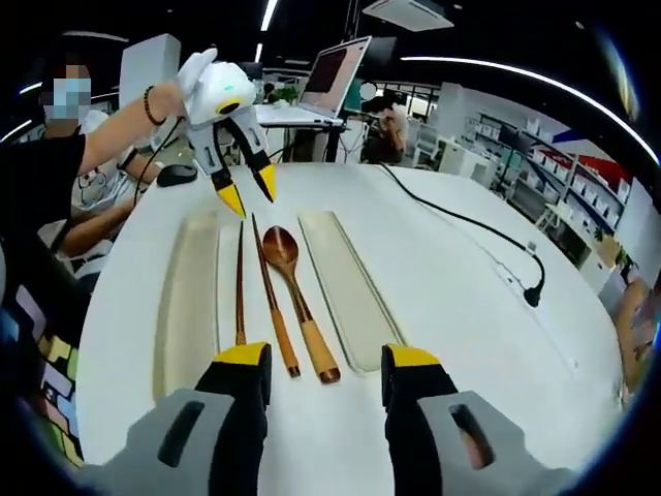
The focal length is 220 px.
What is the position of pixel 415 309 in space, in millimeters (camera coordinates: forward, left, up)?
(208, -91, -64)

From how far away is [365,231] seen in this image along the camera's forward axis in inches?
12.12

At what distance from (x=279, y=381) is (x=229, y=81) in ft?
0.853

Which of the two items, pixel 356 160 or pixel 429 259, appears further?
pixel 356 160

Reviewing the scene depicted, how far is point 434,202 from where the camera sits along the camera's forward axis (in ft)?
1.486

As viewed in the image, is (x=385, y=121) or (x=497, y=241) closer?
(x=497, y=241)

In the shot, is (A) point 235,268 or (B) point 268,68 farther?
(B) point 268,68

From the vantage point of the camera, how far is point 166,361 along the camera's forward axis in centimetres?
12.1

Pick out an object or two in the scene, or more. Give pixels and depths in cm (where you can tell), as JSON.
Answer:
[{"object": "laptop", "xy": [336, 73], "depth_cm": 43.5}, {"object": "wooden spoon", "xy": [292, 281], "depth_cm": 20.8}, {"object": "plug", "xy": [533, 297]}, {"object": "mouse", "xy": [177, 173], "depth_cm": 35.0}]

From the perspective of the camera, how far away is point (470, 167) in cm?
253.3

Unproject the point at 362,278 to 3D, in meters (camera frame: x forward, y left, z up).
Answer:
(0.234, -0.037, -0.033)

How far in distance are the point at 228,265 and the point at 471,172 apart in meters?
3.438

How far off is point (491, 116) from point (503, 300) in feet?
17.088

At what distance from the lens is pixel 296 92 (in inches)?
92.85

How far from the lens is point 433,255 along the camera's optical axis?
28.8 cm

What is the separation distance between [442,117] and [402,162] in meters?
3.371

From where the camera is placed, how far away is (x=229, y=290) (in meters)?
0.193

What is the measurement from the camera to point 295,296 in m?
0.193
